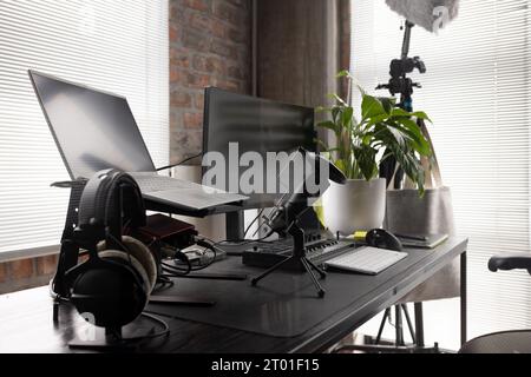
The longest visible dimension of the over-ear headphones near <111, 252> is 0.23 m.
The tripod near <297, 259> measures 0.15 m across.
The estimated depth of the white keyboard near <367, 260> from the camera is 1.50 m.
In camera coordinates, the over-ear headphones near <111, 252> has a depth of 1.05 m.
